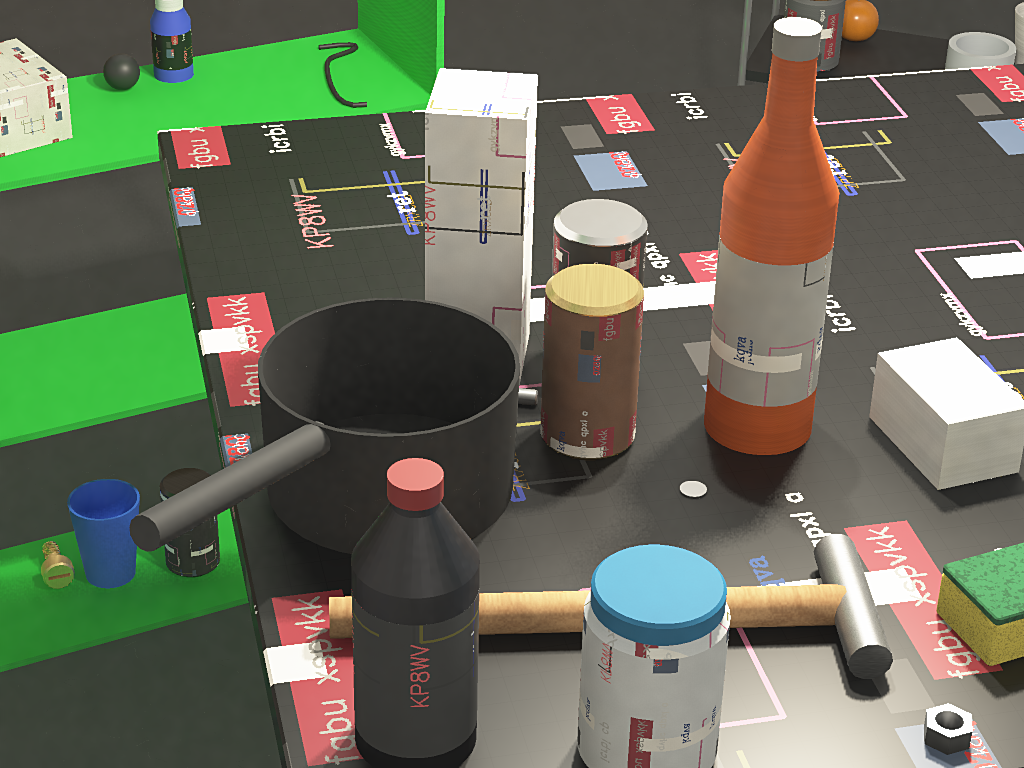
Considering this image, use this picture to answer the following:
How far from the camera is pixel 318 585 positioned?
1.35 m

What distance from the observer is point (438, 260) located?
150.3 cm

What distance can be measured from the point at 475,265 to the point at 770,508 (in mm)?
268

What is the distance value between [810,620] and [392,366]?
35.5 cm

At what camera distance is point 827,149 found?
74.34 inches

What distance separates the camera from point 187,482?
2.57 m

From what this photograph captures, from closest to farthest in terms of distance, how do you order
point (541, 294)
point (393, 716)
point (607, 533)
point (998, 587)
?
point (393, 716), point (998, 587), point (607, 533), point (541, 294)

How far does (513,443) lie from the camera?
140.6 cm

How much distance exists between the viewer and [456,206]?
1.48 meters

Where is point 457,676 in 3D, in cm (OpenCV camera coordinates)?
(-3.0, 16.0, 117.6)

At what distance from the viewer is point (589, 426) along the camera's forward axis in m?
1.45

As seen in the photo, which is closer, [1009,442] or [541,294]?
[1009,442]

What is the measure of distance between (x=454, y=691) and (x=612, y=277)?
0.37 metres

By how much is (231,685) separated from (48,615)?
0.831ft

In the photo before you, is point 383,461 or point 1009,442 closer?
point 383,461

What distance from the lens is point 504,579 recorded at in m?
1.36

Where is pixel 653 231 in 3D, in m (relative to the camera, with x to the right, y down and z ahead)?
(0.115, -0.124, 1.753)

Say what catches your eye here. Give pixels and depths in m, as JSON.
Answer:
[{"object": "pot", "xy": [367, 391], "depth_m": 1.497}, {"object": "jar", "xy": [653, 660], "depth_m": 1.140}]
